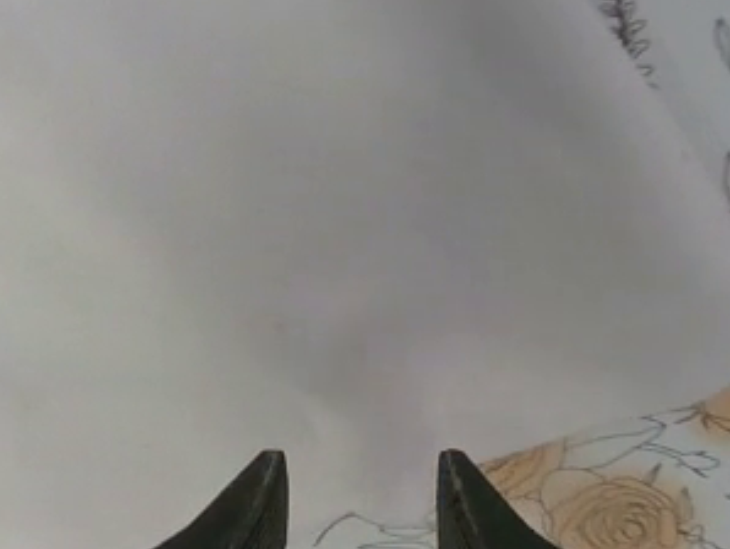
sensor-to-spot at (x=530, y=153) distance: 161 millimeters.
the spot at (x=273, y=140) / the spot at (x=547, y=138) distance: 45 millimeters.
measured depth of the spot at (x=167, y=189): 167 millimeters.
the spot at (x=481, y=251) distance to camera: 170 millimeters.
